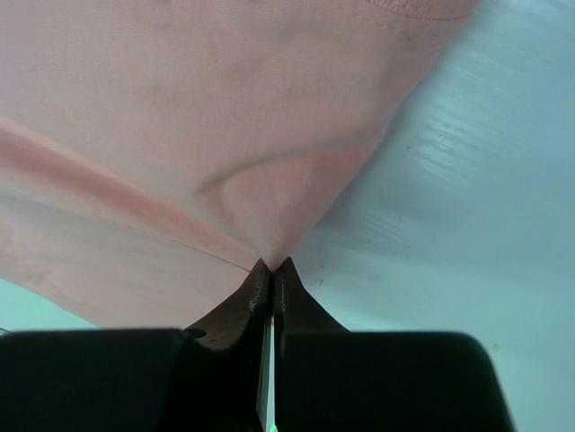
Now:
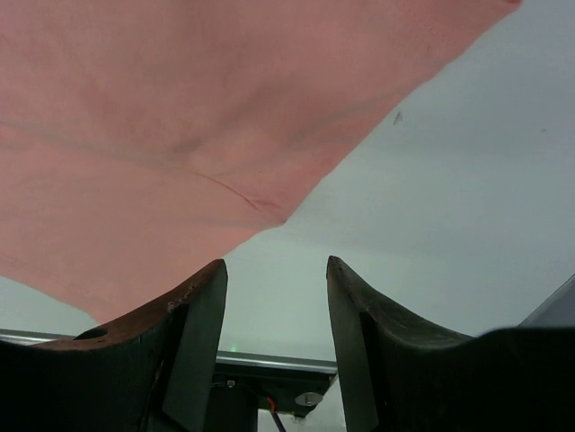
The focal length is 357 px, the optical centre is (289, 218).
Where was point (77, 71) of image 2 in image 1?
[187, 244]
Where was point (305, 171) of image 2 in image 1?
hidden
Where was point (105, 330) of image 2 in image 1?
on the gripper
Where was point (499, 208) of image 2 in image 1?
out of view
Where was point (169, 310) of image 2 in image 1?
on the gripper
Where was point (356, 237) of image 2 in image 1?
hidden
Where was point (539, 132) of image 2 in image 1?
out of view
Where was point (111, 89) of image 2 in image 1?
[212, 261]
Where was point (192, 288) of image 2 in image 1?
on the gripper
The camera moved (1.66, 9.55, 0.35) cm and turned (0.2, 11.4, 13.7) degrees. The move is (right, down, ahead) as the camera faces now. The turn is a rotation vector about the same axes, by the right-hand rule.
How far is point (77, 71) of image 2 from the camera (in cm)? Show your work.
In image 1: (187, 244)
Lens distortion: small
Corrected for the turn = (187, 244) rotated by (-0.2, -11.4, -13.7) degrees = (115, 282)
Parallax in y = 282 − 71 = 211 px
Pixels from centre = 282 − 218 = 64 px
Depth = (focal length × move down − pixels from centre × move ahead) ÷ parallax = (357 × 9.55 − 64 × 0.35) ÷ 211 = (3409.35 − 22.4) ÷ 211 = 3386.95 ÷ 211 = 16.1 cm
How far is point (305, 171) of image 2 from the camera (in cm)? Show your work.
In image 1: hidden, so can't triangulate
Estimated depth ≈ 20.2 cm
